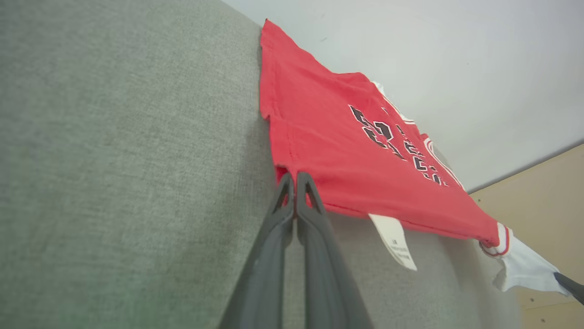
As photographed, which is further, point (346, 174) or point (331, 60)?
point (331, 60)

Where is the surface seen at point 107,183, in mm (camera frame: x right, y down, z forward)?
(-96, 4, 112)

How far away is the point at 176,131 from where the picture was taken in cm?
14.8

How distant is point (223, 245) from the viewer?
0.436 feet

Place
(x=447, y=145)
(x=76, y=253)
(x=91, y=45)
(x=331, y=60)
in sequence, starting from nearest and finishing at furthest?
1. (x=76, y=253)
2. (x=91, y=45)
3. (x=331, y=60)
4. (x=447, y=145)

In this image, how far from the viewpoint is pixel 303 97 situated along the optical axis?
0.24 m

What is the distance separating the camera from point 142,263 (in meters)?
0.11

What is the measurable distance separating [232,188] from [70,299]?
94 millimetres

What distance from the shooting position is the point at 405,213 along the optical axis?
0.21 m

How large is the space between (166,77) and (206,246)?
12.9cm

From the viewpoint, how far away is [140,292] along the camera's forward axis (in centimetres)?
10.2

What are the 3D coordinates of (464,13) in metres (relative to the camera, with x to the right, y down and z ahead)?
(0.390, -0.366, 0.477)

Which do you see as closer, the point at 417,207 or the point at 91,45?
the point at 91,45

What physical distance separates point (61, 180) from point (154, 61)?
110 mm

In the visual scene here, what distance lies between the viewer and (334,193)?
182 millimetres

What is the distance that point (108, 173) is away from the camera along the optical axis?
0.372ft

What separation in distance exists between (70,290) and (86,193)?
4.4 centimetres

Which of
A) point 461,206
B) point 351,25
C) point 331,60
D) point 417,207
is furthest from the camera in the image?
point 331,60

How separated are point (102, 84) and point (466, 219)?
37.4 cm

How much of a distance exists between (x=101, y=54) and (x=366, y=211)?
227 millimetres

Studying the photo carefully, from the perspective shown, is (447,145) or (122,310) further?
(447,145)

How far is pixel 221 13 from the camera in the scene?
277 mm

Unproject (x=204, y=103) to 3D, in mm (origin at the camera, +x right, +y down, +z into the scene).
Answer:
(-69, -57, 174)
